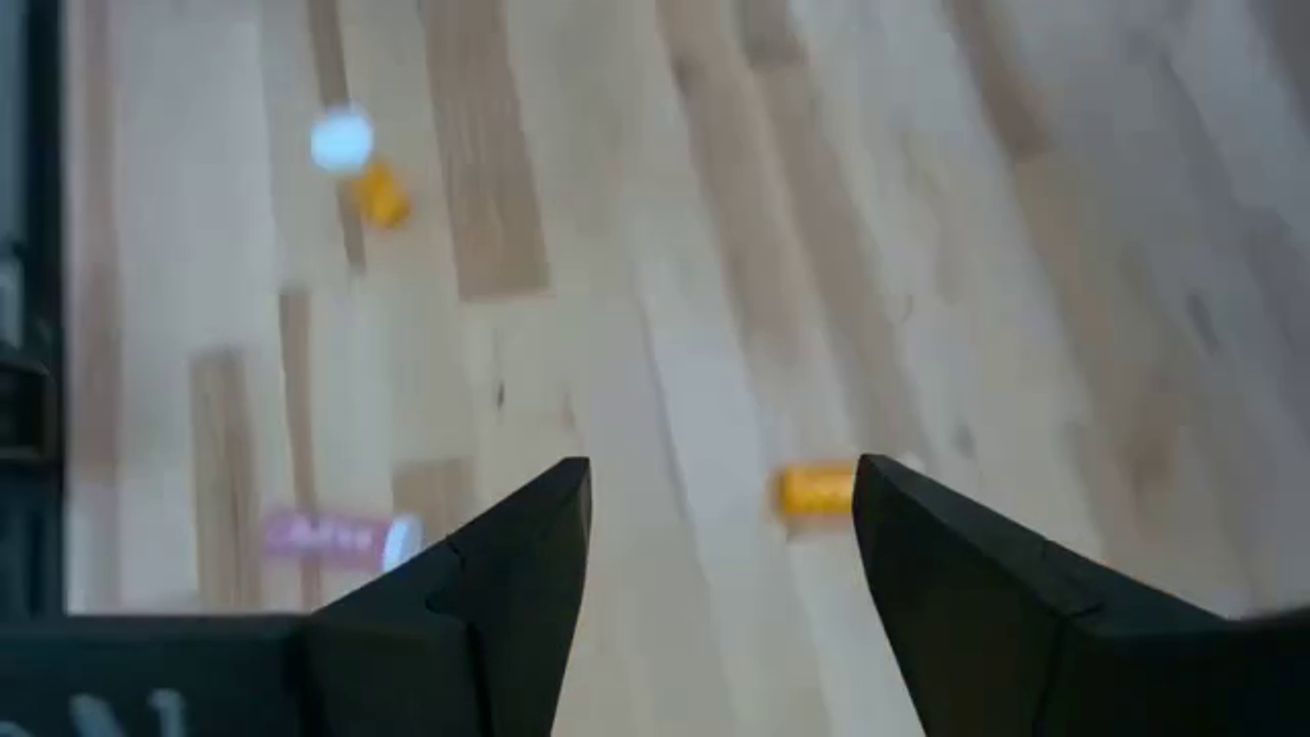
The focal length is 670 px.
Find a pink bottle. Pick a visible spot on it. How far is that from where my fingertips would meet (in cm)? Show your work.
Where the fingertips would meet: at (729, 485), depth ≈ 10.9 cm
Pink bottle: at (338, 537), depth ≈ 30.2 cm
Ahead = object depth − fingertip depth = 30.2 − 10.9 = 19.3 cm
Right of the fingertips ≈ -16.0 cm
Down from the fingertips ≈ 5.7 cm
Distance = √(ahead² + right² + down²) = √(19.3² + (-16.0)² + 5.7²) = 25.7 cm
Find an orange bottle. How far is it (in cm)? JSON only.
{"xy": [817, 488], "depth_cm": 30.6}
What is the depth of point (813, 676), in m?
0.301
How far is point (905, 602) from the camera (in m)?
0.088
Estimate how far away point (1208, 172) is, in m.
0.382
